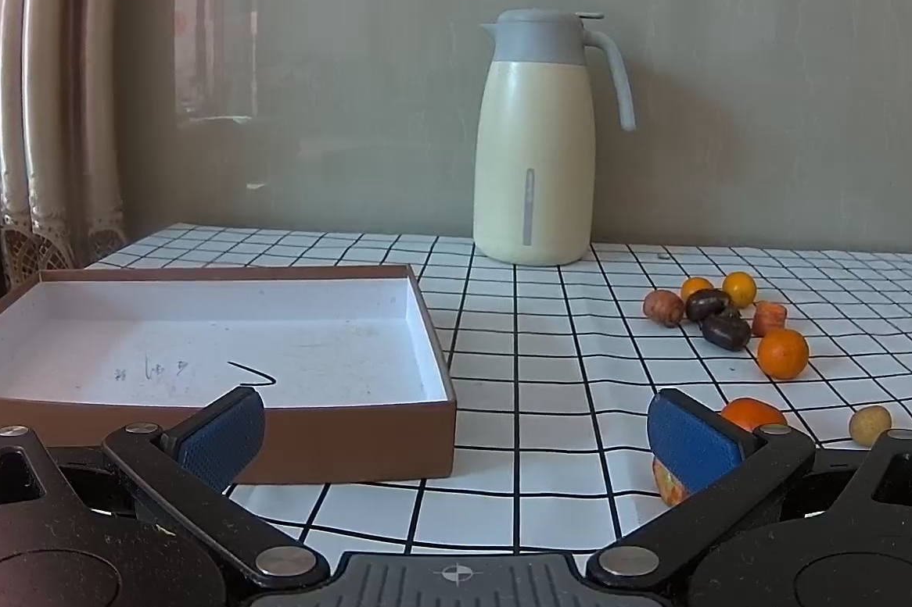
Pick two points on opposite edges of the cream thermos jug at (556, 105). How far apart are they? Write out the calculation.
Actual span ≈ 27.0 cm
Edges: (549, 264), (561, 11)
Apparent span = √((561 - 549)² + (264 - 11)²) = 253 px
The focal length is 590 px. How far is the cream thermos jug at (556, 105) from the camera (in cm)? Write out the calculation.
Depth = focal length · actual span / apparent span = 590 · 27.0 / 253 = 63.0 cm
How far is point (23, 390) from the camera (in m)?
0.313
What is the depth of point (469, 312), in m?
0.506
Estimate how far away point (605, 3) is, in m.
0.672
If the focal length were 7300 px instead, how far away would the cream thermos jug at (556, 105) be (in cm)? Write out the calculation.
Depth = focal length · actual span / apparent span = 7300 · 27.0 / 253 = 779.1 cm
